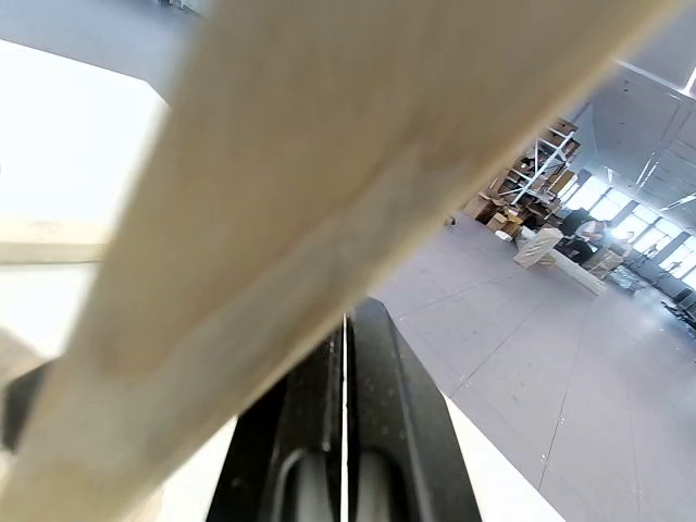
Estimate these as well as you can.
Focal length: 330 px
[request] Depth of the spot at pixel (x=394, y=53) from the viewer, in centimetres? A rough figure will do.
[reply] About 5 centimetres
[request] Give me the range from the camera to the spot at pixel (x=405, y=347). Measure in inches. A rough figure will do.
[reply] About 3 inches
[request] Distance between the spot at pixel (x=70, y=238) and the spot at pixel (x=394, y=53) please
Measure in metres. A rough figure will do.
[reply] About 0.30 metres
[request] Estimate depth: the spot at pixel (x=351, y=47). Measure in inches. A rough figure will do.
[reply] About 2 inches
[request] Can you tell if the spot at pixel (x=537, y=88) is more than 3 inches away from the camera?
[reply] No
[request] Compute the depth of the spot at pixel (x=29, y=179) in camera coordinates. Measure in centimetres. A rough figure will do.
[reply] About 30 centimetres
